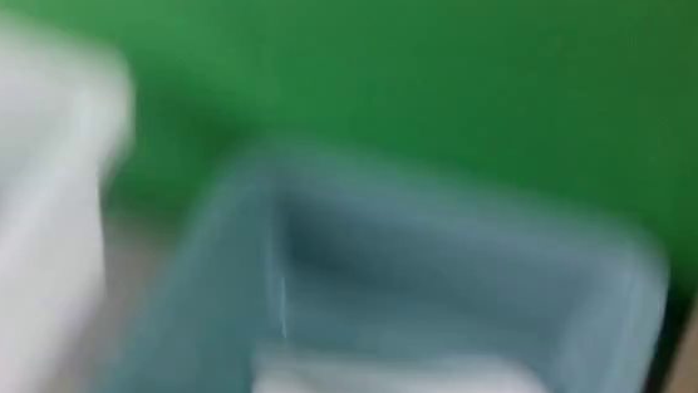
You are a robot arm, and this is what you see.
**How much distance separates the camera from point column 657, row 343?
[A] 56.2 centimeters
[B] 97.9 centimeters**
[A]

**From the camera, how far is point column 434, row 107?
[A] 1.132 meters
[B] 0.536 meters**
[B]

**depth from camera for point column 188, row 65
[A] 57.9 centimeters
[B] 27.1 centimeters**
[A]

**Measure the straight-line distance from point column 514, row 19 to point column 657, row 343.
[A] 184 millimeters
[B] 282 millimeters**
[A]

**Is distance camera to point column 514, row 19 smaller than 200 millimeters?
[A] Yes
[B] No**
[B]

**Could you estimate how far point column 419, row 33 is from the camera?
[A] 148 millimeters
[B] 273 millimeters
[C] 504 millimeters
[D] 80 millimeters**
[C]

